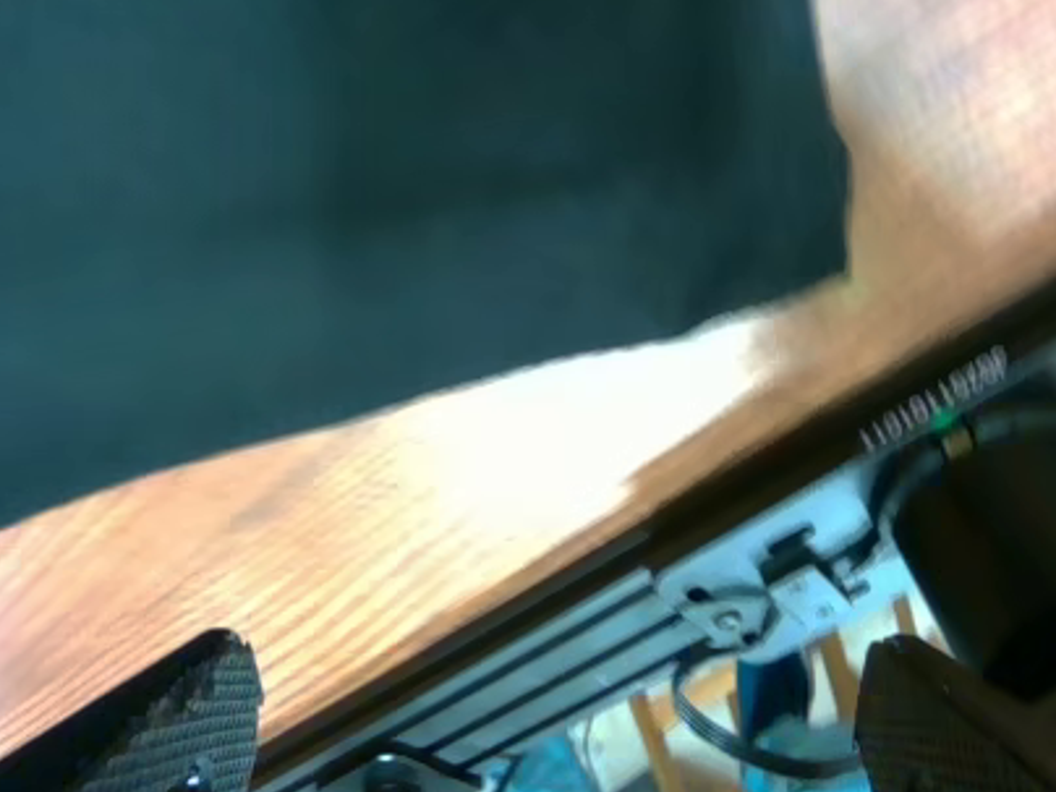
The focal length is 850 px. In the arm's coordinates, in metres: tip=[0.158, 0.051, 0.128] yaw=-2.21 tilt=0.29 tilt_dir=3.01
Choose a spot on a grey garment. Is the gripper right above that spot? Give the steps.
Grey garment: pixel (207, 171)
Going straight down, the gripper lands at: (479, 152)
Offset right in the picture ≈ -0.063 m
Offset up in the picture ≈ -0.002 m
Picture right, in the arm's axes = (cos(yaw), sin(yaw)) = (cos(-2.21), sin(-2.21)) = (-0.597, -0.803)
Picture up, in the arm's axes = (-sin(yaw), cos(yaw)) = (0.803, -0.597)
Move = offset right × picture right + offset up × picture up = -0.063 × (-0.597, -0.803) + (-0.002) × (0.803, -0.597) = (0.036, 0.052) m
Goal = tip + move = (0.158, 0.051) + (0.036, 0.052) = (0.194, 0.103) m
Length of the move = √(0.036² + 0.052²) = 0.063 m
Lined up (within 0.02 m)? 0.063 ≥ 0.02, so no
